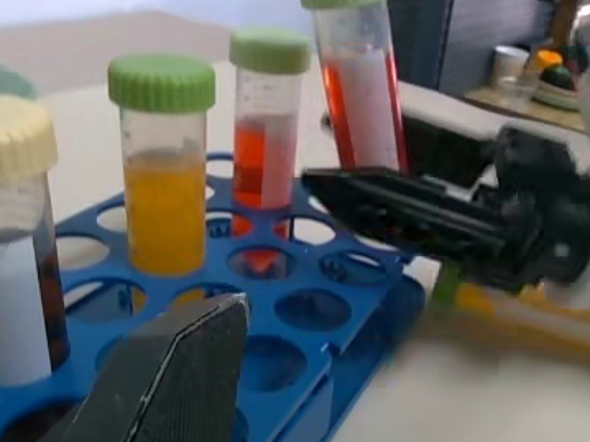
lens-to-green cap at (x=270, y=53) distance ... 276 millimeters
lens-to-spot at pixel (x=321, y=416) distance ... 221 millimeters
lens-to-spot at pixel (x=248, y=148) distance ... 299 millimeters
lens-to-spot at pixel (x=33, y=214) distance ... 184 millimeters
